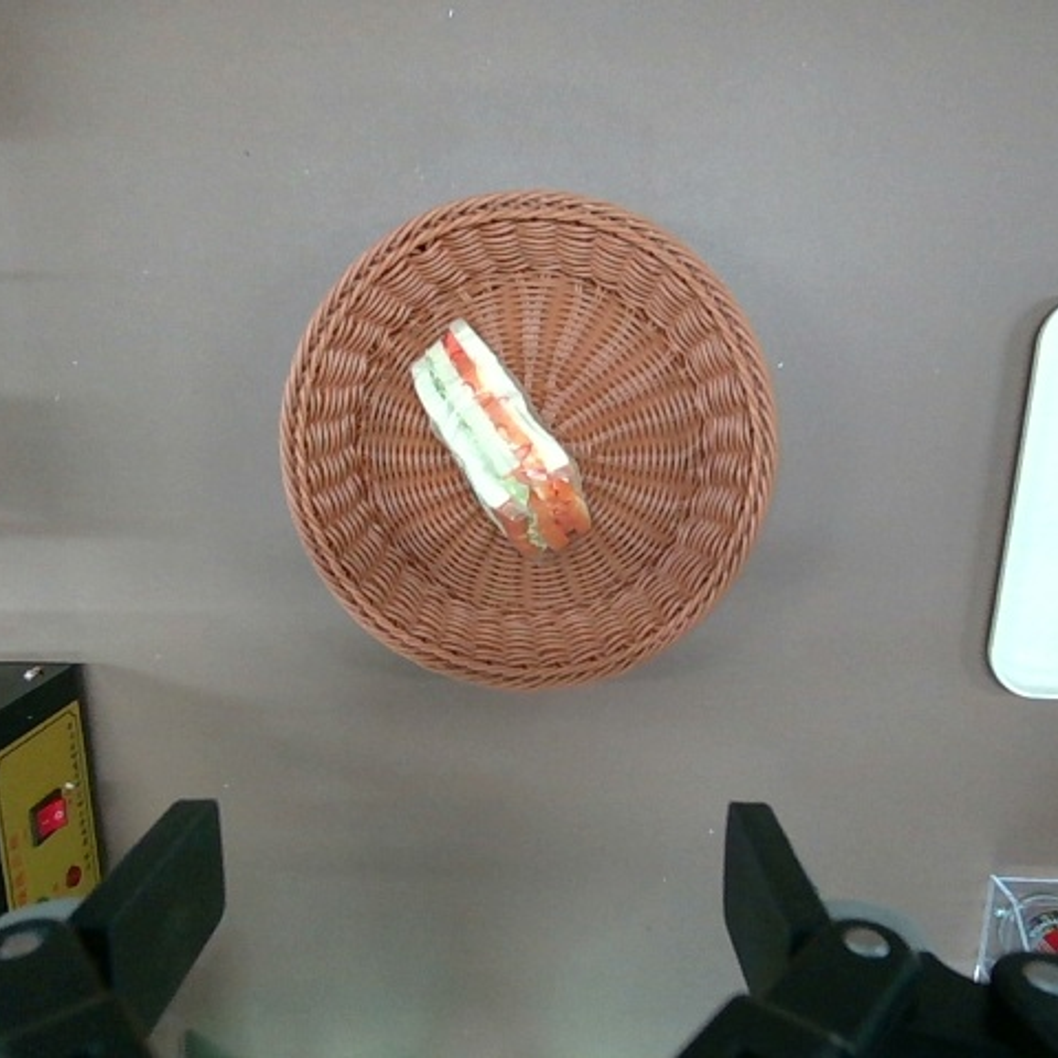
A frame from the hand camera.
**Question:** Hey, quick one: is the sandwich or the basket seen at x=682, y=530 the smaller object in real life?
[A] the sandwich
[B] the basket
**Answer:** [A]

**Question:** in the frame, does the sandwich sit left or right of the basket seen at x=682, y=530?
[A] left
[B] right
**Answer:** [A]

